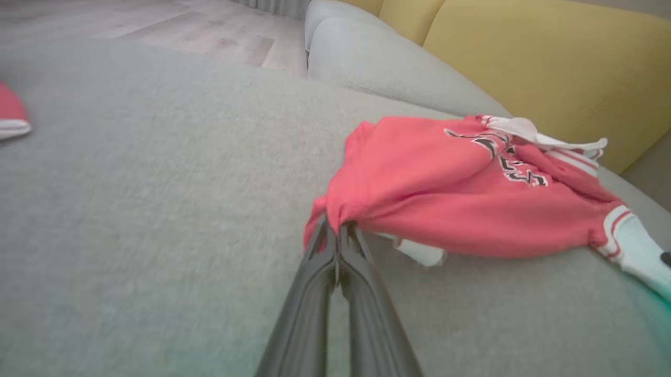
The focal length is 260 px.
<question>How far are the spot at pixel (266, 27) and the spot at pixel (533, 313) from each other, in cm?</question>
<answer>282.0 centimeters</answer>
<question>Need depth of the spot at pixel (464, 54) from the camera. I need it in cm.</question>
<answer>108.4 centimeters</answer>
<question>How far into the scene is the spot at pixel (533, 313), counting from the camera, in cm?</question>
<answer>15.9 centimeters</answer>
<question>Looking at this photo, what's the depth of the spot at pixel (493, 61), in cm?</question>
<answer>91.1 centimeters</answer>
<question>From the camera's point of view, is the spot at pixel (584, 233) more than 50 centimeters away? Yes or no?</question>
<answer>No</answer>
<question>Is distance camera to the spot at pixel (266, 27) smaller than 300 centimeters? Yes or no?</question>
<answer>Yes</answer>
